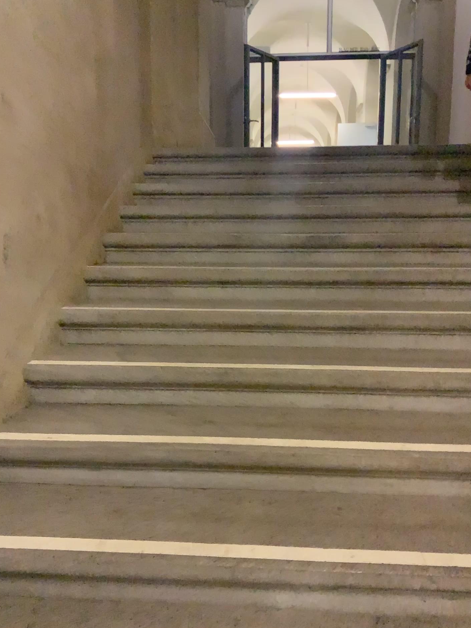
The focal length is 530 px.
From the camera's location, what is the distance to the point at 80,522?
1.46 metres

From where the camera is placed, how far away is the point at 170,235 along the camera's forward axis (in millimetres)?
2847

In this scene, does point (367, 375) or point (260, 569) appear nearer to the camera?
point (260, 569)

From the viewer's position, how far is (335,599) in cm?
133

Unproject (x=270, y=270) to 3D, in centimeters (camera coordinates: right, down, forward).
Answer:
(17, -21, 258)

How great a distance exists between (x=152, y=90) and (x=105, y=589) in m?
3.21

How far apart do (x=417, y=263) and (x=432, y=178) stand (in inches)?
40.8

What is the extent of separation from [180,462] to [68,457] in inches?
14.1

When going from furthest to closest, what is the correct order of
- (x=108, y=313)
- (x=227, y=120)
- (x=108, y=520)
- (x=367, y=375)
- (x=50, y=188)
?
(x=227, y=120) → (x=108, y=313) → (x=50, y=188) → (x=367, y=375) → (x=108, y=520)

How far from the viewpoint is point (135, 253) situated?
8.93 feet

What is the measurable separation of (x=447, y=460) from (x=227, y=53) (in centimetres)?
441

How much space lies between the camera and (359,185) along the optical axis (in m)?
3.25

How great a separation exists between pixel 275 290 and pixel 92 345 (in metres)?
0.85

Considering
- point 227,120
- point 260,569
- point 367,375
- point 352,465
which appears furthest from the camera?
point 227,120

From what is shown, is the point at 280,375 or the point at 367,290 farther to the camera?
the point at 367,290

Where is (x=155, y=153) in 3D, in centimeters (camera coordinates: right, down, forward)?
(-57, -115, 376)

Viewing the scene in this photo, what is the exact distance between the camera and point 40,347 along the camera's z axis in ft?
6.77

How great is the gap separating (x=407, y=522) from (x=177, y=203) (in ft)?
7.34

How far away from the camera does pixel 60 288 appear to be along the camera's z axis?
88.6 inches

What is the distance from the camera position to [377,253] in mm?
2647

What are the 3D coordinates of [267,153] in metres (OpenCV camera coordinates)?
(0.24, -1.18, 3.87)

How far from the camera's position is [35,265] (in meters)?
2.02

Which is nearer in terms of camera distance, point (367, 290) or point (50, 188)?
point (50, 188)
